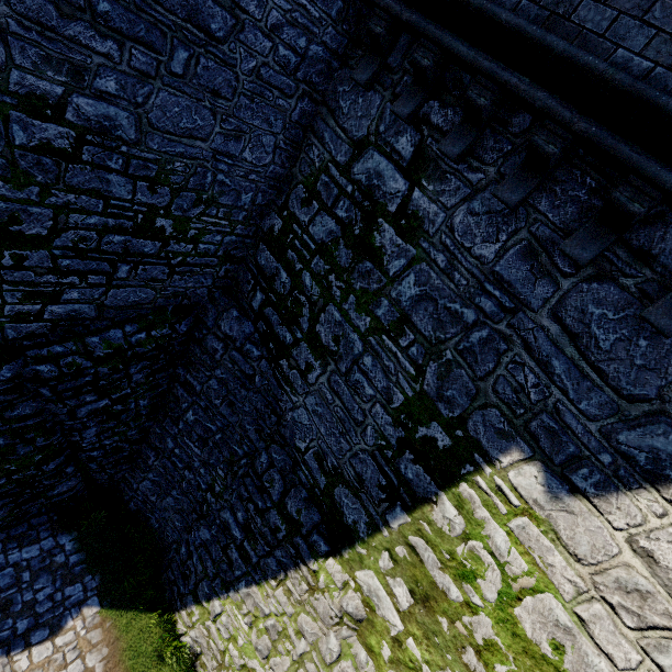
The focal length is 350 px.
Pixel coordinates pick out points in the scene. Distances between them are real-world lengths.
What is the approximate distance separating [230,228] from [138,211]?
171 centimetres

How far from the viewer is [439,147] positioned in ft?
14.8

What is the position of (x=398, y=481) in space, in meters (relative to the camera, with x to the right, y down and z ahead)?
(1.00, 2.34, 5.68)

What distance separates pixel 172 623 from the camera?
9.03m

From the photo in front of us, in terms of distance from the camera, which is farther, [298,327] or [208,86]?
[298,327]

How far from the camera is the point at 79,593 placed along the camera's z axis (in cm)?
849

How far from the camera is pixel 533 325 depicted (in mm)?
4190

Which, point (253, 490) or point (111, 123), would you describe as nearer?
point (111, 123)

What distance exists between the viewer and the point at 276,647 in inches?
294

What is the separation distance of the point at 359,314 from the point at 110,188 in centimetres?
422

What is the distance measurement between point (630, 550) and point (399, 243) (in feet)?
14.9

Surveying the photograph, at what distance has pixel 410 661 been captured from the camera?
19.2ft

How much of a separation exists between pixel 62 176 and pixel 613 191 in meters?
6.52

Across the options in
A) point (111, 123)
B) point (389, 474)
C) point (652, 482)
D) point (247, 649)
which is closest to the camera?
point (652, 482)

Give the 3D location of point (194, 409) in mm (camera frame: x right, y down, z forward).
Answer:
(-3454, 1781, 8603)

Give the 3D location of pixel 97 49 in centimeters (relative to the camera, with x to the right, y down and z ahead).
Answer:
(-272, -326, 397)

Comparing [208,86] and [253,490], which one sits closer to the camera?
[208,86]

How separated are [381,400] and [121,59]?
5.67m

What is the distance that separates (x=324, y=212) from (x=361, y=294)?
1.67 m

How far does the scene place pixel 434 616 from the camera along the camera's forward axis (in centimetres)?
547

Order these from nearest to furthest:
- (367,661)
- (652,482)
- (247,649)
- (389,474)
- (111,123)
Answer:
(652,482) < (111,123) < (389,474) < (367,661) < (247,649)

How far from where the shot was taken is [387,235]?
539 centimetres

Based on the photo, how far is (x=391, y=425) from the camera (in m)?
5.66
